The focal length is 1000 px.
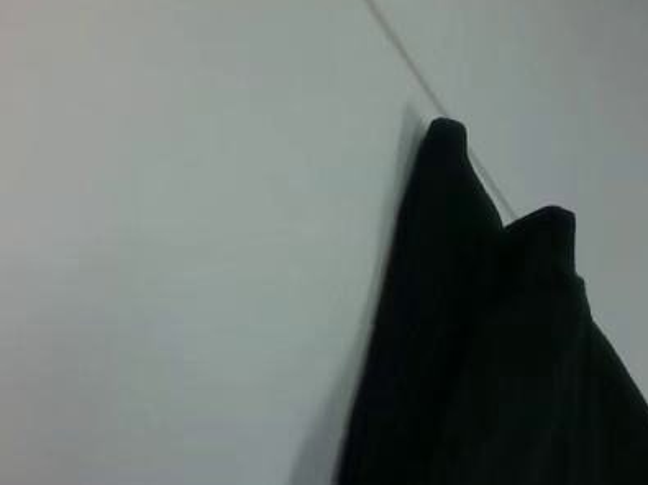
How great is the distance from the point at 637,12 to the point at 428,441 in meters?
0.512

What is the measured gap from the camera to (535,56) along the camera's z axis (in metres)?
0.455

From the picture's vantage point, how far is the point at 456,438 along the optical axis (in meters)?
0.244

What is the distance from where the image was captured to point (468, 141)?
13.90 inches

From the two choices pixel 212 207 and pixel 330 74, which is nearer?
pixel 212 207

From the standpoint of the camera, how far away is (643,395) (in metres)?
0.422

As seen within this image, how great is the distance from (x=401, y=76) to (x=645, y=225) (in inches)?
9.47

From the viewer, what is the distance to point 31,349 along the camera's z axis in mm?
159

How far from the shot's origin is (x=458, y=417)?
0.251 metres

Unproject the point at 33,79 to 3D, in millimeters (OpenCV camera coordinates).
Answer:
(-53, -30, 182)

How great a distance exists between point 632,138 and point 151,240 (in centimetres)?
41.6

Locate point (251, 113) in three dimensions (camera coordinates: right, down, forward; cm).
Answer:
(-1.7, -3.1, 24.1)

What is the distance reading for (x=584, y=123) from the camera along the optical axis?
48.6 cm

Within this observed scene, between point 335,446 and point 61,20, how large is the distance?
0.350ft

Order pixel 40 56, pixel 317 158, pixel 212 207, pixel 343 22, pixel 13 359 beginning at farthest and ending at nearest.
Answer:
pixel 343 22 > pixel 317 158 > pixel 212 207 > pixel 40 56 > pixel 13 359

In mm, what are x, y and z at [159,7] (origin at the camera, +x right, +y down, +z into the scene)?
(-36, -52, 225)

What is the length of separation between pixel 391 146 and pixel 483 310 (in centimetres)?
5.6

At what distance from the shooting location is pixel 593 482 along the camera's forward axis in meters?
0.324

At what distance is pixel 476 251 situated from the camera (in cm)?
31.3

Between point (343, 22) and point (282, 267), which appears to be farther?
point (343, 22)

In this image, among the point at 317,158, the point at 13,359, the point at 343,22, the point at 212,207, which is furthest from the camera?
the point at 343,22

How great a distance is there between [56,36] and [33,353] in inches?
2.58

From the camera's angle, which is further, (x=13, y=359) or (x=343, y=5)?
(x=343, y=5)
